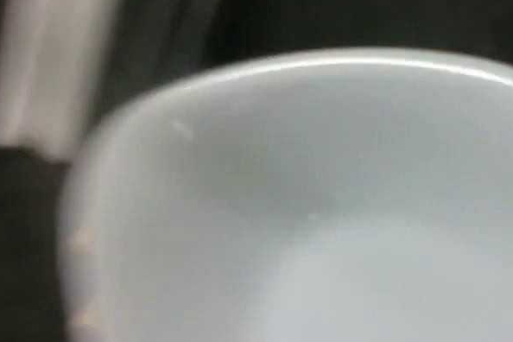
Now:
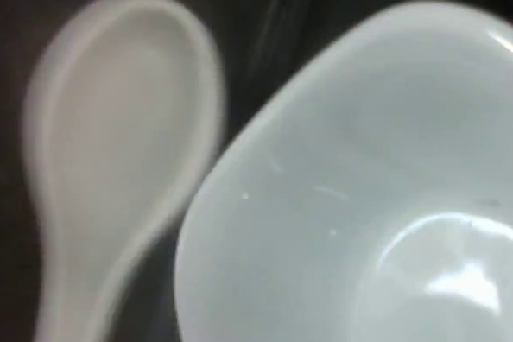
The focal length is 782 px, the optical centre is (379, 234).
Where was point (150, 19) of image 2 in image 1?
out of view
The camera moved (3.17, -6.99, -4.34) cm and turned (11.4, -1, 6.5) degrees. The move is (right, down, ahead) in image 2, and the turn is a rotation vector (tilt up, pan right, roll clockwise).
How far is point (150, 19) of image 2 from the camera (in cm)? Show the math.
Match in image 1: out of view, so can't triangulate
Depth by eye ≈ 19.5 cm
